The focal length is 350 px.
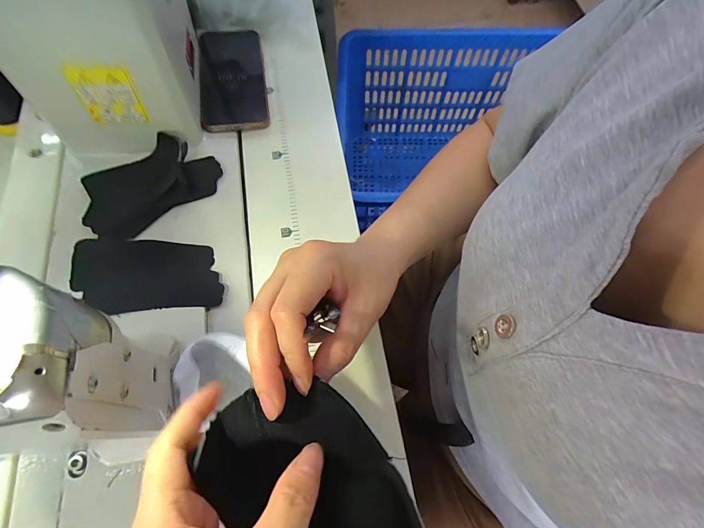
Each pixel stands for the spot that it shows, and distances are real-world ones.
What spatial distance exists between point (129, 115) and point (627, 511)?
44.9 cm

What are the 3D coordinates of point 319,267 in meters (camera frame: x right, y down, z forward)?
(-0.019, 0.002, 0.204)

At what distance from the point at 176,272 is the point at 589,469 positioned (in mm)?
334

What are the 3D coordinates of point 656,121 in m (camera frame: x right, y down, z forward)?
(0.140, -0.066, 0.163)

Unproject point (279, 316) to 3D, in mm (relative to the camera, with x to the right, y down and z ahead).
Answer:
(-39, 28, 189)

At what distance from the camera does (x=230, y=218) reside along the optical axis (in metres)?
0.366

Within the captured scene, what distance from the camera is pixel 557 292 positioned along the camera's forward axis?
0.163 m

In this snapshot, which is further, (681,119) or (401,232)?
(401,232)

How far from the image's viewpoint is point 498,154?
0.306 meters

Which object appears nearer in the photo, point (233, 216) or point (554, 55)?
point (554, 55)

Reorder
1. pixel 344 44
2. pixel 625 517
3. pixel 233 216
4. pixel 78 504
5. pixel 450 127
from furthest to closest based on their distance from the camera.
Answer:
pixel 450 127
pixel 344 44
pixel 233 216
pixel 78 504
pixel 625 517

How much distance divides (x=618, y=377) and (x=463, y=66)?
0.854 metres

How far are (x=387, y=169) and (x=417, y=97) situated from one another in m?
0.189

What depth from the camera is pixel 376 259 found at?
0.804 ft

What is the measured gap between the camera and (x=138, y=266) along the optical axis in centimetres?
33.5

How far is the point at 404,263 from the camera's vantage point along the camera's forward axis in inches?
10.68

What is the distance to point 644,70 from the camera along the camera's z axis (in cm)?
17.7

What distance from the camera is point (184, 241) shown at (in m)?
0.349

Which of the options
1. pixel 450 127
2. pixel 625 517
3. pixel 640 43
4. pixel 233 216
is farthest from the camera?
pixel 450 127

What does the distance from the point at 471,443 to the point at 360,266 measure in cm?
22.8

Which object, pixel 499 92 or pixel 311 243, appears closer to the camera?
pixel 311 243

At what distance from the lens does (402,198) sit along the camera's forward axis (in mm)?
316

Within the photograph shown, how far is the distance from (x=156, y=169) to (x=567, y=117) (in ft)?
1.178
